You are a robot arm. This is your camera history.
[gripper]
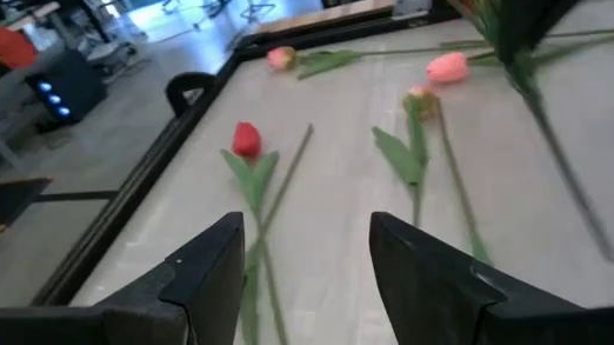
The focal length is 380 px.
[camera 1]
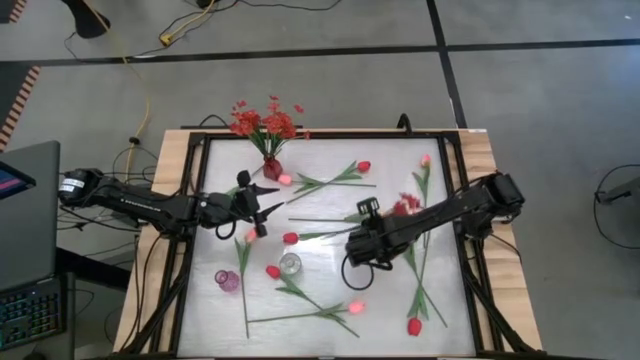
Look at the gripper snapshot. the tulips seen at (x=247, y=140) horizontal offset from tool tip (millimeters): 39 to the left
